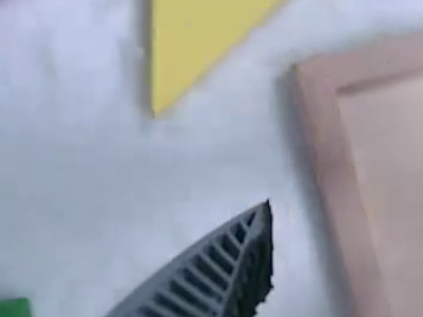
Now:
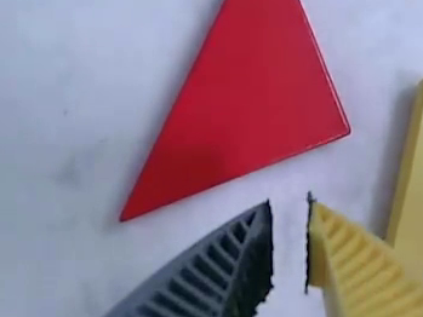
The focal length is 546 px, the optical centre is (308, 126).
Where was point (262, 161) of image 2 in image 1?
out of view
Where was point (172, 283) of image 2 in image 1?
on the gripper
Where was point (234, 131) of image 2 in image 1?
out of view
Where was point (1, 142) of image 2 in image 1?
out of view
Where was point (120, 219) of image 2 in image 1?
out of view
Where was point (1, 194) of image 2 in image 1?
out of view
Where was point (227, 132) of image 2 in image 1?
out of view
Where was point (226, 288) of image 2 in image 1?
on the gripper
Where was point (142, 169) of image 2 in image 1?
out of view
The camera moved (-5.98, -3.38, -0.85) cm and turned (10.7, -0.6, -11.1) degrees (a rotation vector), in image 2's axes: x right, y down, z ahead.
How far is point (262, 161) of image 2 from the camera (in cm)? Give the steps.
In image 1: out of view, so can't triangulate
Estimated depth ≈ 14.9 cm
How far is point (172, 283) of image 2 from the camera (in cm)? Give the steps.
In image 1: it moves with the camera, so can't triangulate
Estimated depth ≈ 9.9 cm
